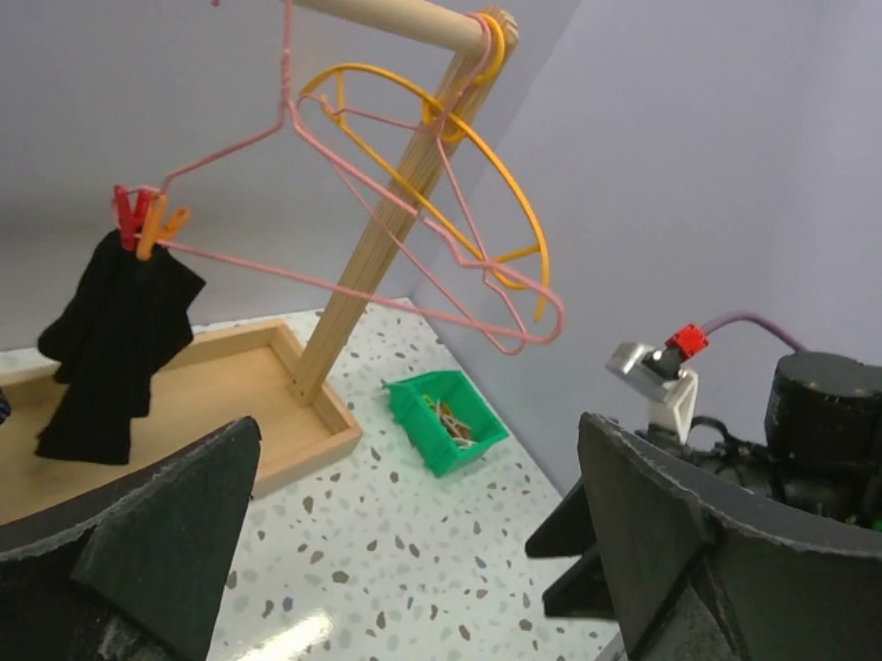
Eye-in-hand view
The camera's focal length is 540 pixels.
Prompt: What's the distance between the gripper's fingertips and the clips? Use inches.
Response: 14.4 inches

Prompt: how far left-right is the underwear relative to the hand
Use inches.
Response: 10.7 inches to the left

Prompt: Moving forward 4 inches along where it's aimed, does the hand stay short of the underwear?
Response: Yes

